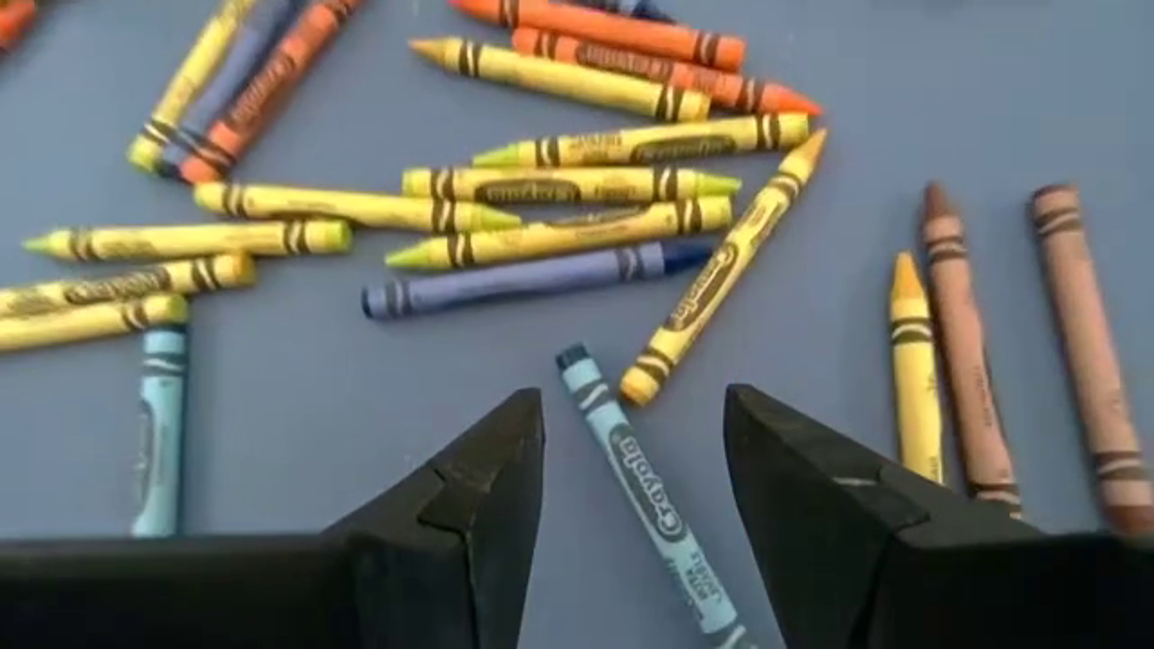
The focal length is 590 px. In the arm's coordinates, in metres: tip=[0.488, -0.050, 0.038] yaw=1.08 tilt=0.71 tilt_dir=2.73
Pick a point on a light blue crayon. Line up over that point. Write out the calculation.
Light blue crayon: at (635, 473)
Where the gripper would land: (626, 448)
Offset right in the picture ~ 0.002 m
Offset up in the picture ~ -0.006 m
Picture right, in the arm's axes = (cos(yaw), sin(yaw)) = (cos(1.08), sin(1.08)) = (0.471, 0.882)
Picture up, in the arm's axes = (-sin(yaw), cos(yaw)) = (-0.882, 0.471)
Move = offset right * picture right + offset up * picture up = 0.002 * (0.471, 0.882) + (-0.006) * (-0.882, 0.471) = (0.006, -0.001) m
Target = tip + move = (0.488, -0.050) + (0.006, -0.001) = (0.494, -0.051) m
Distance to move = sqrt(0.006**2 + (-0.001)**2) = 0.006 m
Already lined up (within 0.02 m)? 0.006 < 0.02, so yes
